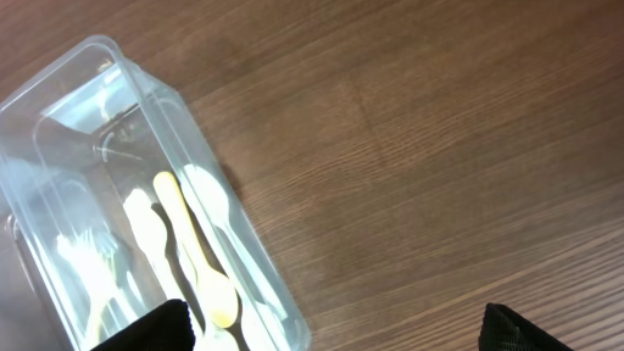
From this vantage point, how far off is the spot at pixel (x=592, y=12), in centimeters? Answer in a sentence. Relative to the camera, the spot at pixel (x=592, y=12) sits at a depth of 32.1 cm.
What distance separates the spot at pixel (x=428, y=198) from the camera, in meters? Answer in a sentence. The spot at pixel (x=428, y=198) sits 0.341 m from the camera.
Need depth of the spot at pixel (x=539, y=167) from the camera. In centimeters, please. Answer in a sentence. The estimated depth of the spot at pixel (x=539, y=167) from the camera is 32.2 cm.
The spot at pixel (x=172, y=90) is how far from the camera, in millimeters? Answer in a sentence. From where the picture was taken, the spot at pixel (x=172, y=90) is about 402 mm away.
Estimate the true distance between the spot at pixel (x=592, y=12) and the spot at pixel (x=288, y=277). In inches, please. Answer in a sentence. The actual distance between the spot at pixel (x=592, y=12) and the spot at pixel (x=288, y=277) is close to 13.9 in.
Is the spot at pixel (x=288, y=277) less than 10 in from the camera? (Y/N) N
